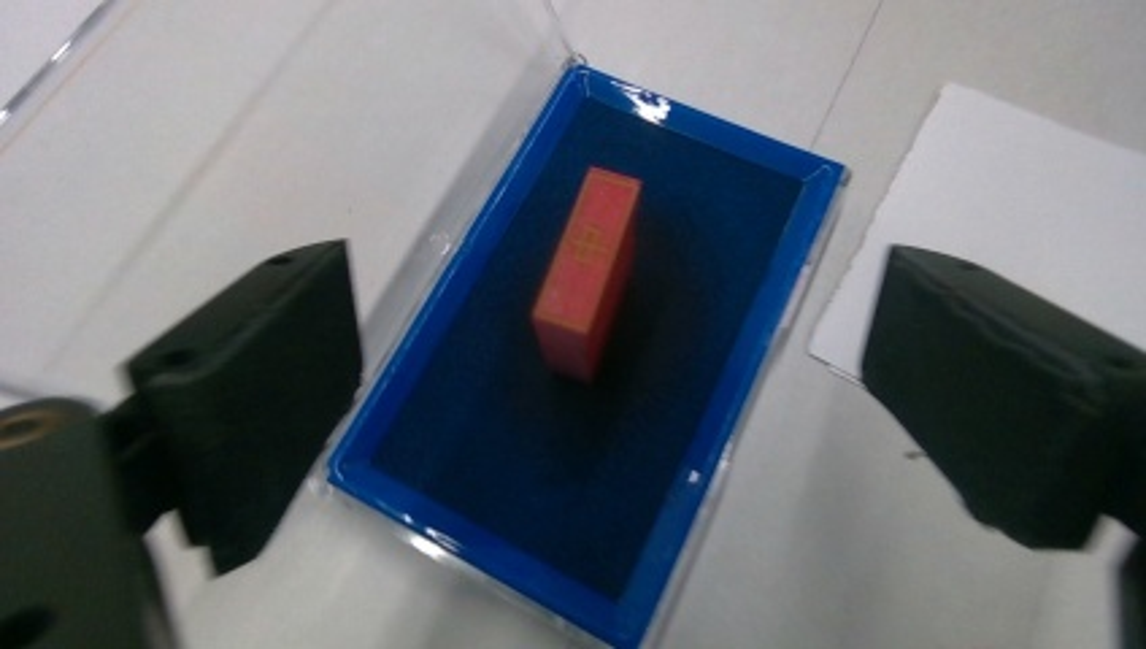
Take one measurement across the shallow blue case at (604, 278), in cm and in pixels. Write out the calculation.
Real span ≈ 13.0 cm
Endpoints: (479, 567), (680, 107)
Span in the image = sqrt((680 - 479)^2 + (567 - 107)^2) = 502 px
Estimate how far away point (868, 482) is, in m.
0.146
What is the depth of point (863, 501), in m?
0.145
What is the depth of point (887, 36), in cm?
18.7
